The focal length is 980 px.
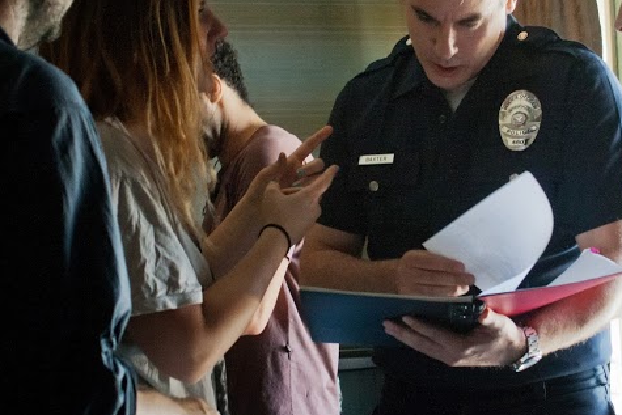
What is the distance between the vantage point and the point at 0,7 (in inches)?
41.5

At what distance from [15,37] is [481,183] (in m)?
0.93

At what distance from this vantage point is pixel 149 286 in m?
1.27

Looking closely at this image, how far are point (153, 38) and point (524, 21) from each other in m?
2.61

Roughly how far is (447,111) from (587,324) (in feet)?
1.55

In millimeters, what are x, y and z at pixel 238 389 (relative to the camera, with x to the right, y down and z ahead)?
(-156, 394, 2137)

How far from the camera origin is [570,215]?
5.52 ft

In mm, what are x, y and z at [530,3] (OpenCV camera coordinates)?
(835, -775, 3697)

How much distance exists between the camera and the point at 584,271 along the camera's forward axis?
4.56 ft

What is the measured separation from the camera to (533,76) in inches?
69.1

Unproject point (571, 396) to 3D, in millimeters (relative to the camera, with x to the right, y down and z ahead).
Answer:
(434, 314, 1635)

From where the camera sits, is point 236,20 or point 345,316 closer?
point 345,316

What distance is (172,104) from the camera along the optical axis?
1.45 m

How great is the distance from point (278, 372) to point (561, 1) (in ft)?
6.59

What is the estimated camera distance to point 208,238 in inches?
65.5

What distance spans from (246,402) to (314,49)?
9.79 feet

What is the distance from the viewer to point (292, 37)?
482cm

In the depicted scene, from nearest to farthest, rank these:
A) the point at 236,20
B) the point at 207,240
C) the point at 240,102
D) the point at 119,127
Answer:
the point at 119,127 < the point at 207,240 < the point at 240,102 < the point at 236,20

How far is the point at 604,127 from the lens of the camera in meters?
1.66

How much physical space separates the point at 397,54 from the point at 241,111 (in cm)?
51

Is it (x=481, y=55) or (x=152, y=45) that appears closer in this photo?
(x=152, y=45)

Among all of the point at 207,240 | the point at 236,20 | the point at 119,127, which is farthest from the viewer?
the point at 236,20
